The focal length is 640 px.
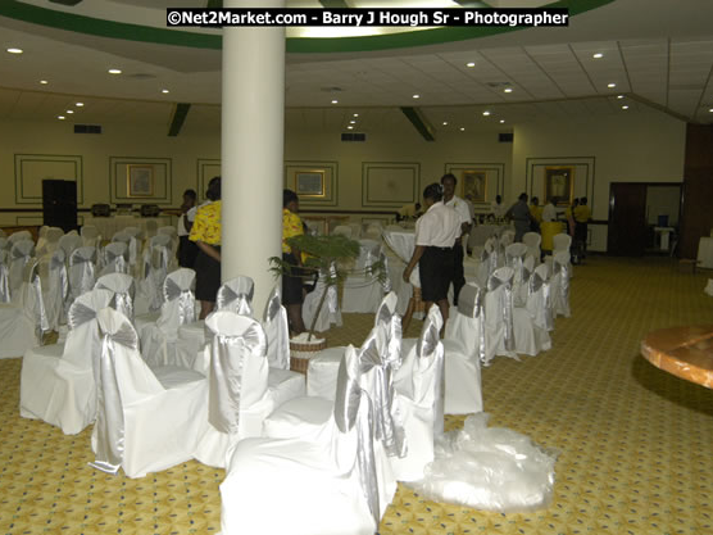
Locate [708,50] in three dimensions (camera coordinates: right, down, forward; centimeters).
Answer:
(473, -291, 869)

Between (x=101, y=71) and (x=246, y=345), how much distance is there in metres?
9.26

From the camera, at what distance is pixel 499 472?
3471mm

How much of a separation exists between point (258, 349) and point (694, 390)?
160 inches

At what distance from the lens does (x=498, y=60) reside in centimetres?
969

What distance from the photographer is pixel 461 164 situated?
20.8 m

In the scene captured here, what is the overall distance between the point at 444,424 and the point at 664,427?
1606mm

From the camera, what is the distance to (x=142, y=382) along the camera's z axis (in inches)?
140

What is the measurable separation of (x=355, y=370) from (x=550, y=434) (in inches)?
89.0

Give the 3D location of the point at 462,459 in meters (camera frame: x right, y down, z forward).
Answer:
(0.59, 1.07, 3.59)

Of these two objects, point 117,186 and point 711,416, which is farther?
point 117,186

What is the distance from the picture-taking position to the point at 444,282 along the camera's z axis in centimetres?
623

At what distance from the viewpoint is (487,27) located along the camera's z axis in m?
7.87

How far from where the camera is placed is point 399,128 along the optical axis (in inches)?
802

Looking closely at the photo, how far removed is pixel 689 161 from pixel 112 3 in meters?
14.5

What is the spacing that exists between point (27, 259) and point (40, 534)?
16.2 ft

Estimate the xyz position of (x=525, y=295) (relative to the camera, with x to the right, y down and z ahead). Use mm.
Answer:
(1975, 330, 7561)

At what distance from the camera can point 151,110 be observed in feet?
56.5

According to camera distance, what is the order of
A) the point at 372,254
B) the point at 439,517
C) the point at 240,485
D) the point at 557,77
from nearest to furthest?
the point at 240,485, the point at 439,517, the point at 372,254, the point at 557,77

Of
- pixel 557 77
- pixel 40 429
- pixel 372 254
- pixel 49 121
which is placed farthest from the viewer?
pixel 49 121

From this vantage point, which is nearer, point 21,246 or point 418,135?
point 21,246

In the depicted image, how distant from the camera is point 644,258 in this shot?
17.6 m

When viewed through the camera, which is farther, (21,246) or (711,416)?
(21,246)
